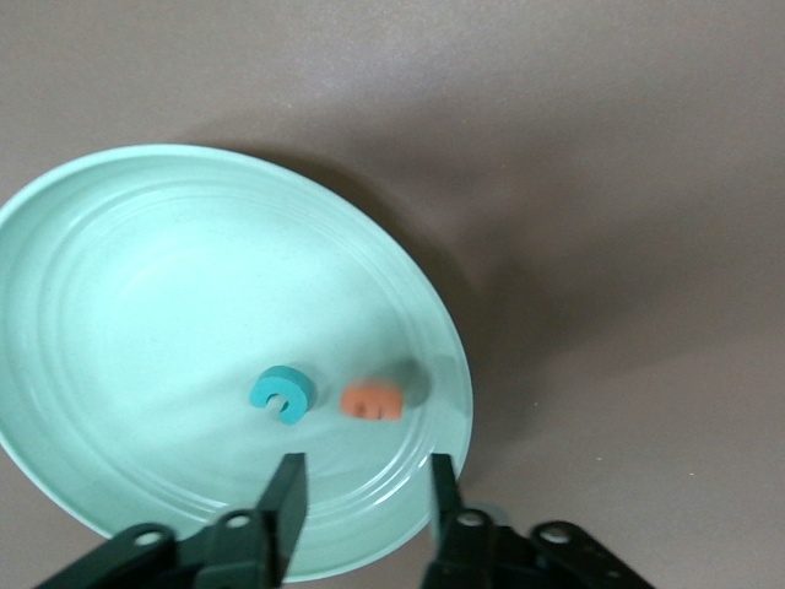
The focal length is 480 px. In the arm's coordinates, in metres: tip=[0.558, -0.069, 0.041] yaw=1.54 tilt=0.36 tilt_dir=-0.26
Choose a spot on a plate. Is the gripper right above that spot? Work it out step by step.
Plate: at (169, 273)
Going straight down, the gripper lands at: (378, 413)
Offset right in the image: about -0.079 m
Offset up in the image: about 0.060 m
Image right, in the arm's axes = (cos(yaw), sin(yaw)) = (cos(1.54), sin(1.54)) = (0.031, 1.000)
Image up, in the arm's axes = (-sin(yaw), cos(yaw)) = (-1.000, 0.031)
Move = offset right * image right + offset up * image up = -0.079 * (0.031, 1.000) + 0.060 * (-1.000, 0.031) = (-0.062, -0.077) m
New position = tip + move = (0.558, -0.069) + (-0.062, -0.077) = (0.496, -0.146) m
Distance to move = sqrt((-0.062)^2 + (-0.077)^2) = 0.099 m
Lined up (within 0.02 m)? 0.099 >= 0.02, so no
